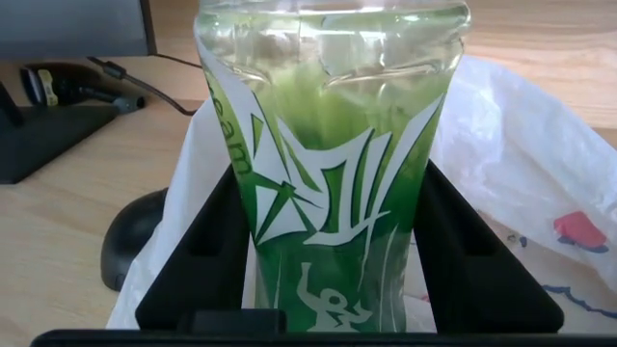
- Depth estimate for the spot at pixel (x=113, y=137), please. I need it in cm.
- around 39.5 cm
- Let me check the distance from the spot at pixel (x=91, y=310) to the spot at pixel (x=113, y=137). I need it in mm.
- around 264 mm
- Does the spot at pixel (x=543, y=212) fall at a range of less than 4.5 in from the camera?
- nope
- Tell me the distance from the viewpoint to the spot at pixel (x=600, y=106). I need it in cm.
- around 36.2 cm
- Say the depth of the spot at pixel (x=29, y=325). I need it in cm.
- around 18.8 cm
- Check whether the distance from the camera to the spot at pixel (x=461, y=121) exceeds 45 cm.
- nope
